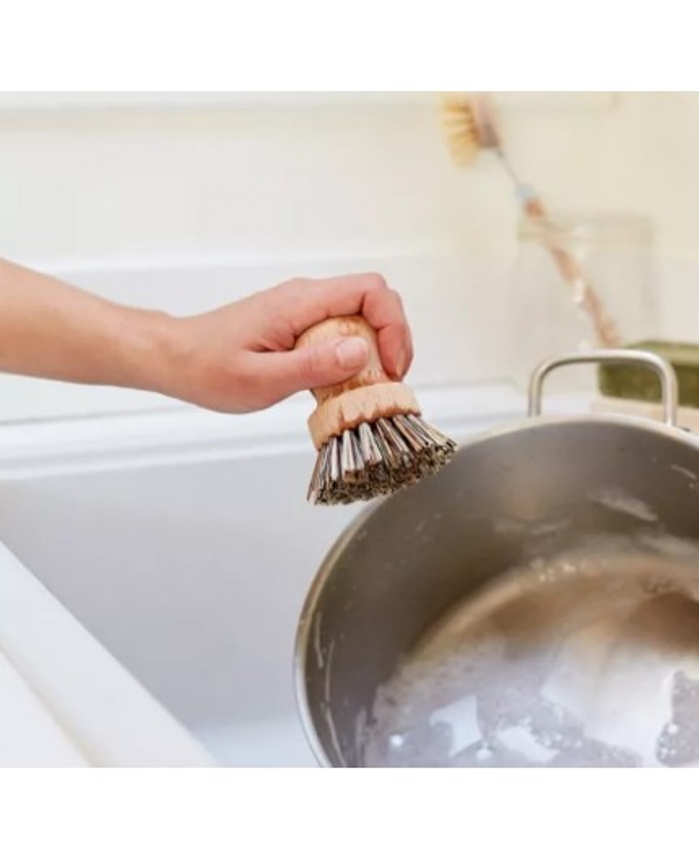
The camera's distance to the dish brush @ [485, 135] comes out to 133 cm.
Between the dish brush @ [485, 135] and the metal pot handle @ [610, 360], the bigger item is the dish brush.
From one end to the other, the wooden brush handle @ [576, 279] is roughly 14 cm.
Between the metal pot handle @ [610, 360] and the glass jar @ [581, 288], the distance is 32 cm.
